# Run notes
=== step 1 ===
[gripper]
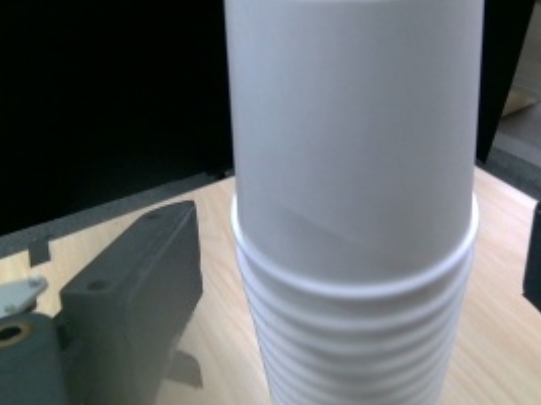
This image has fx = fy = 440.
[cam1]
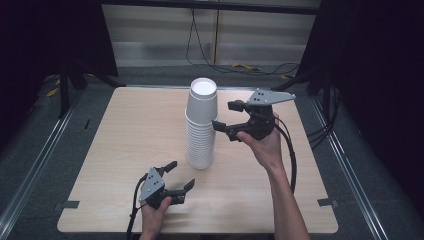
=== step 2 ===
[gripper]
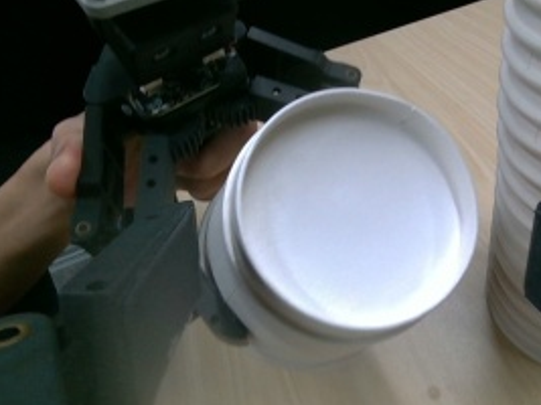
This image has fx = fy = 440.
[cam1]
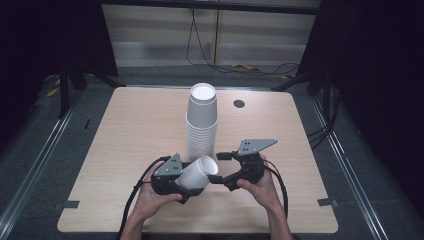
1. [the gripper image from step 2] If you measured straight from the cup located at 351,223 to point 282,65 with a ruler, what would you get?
112 mm.
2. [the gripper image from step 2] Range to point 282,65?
195 mm.
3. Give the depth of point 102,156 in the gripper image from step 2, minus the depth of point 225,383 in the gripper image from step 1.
-201 mm.
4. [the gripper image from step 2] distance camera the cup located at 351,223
105 mm.
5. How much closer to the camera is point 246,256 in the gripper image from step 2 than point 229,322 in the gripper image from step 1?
320 mm.
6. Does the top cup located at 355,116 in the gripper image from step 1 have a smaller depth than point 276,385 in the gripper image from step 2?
Yes.
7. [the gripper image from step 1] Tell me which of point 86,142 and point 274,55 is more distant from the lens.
Point 86,142.
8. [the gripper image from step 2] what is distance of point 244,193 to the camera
103 mm.
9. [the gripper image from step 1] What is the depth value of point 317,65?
97 mm.
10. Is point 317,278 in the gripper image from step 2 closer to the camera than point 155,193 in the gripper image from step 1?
Yes.
